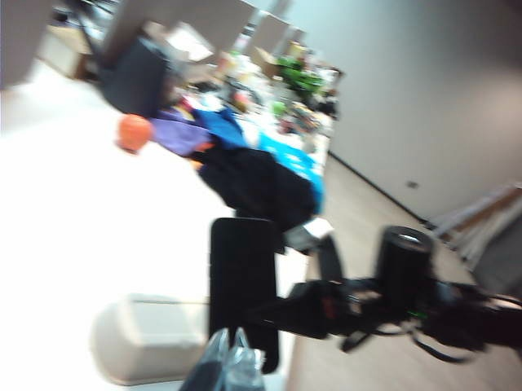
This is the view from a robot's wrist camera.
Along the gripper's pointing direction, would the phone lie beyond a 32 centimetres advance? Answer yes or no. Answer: No
